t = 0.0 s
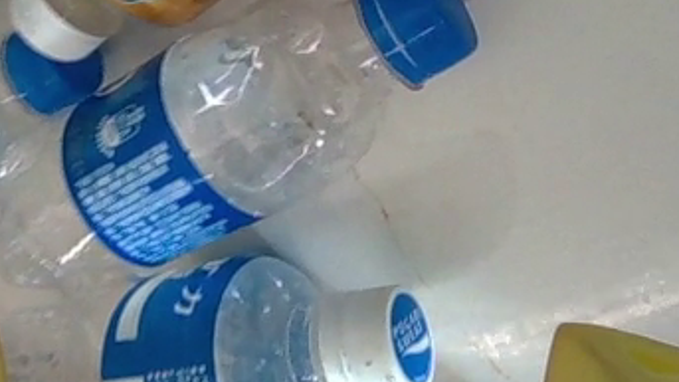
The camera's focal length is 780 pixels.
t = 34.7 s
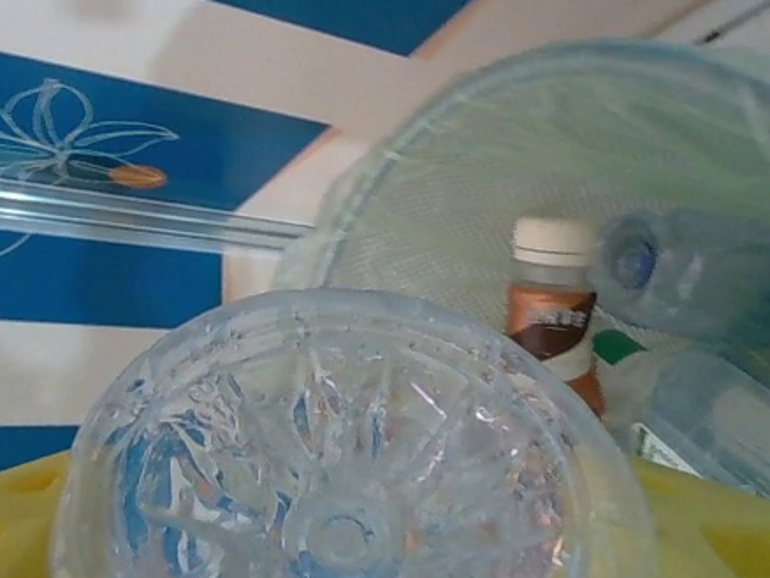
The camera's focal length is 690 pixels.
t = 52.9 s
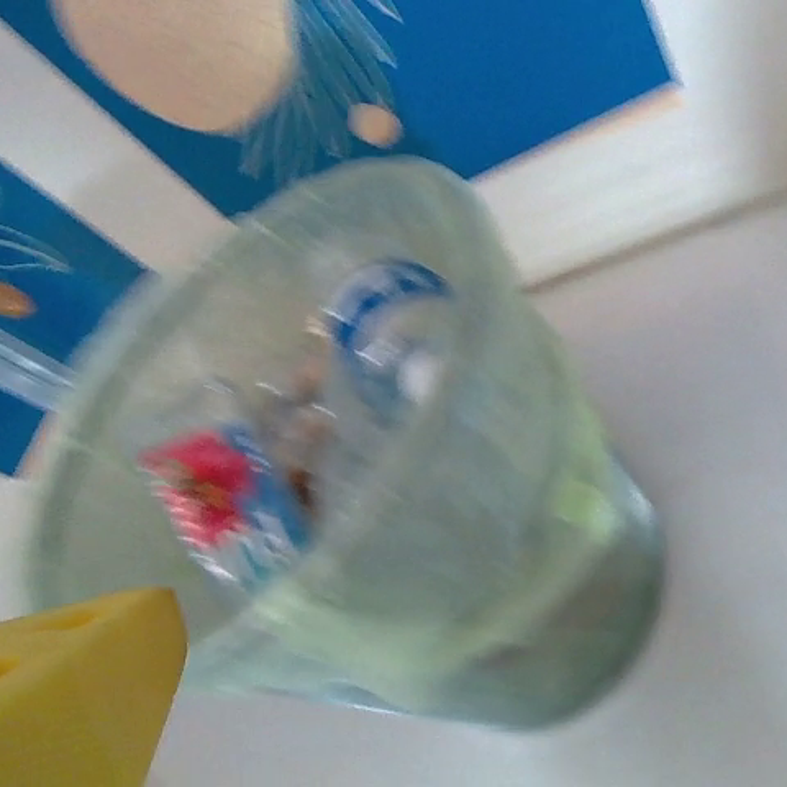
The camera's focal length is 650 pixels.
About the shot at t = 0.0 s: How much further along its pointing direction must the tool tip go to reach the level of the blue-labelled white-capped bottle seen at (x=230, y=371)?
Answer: 82 mm along the approach axis.
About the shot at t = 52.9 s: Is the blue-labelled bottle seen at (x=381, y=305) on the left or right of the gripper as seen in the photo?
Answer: Left!
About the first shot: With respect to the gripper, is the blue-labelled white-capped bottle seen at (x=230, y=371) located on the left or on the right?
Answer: Hmm, left.
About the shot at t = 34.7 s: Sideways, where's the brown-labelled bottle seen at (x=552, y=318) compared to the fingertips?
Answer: It comes to 82 mm to the right.
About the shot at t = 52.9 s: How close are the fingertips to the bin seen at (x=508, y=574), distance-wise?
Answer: Approximately 157 mm.
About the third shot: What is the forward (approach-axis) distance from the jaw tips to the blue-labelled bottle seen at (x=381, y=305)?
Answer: Looks like 205 mm.
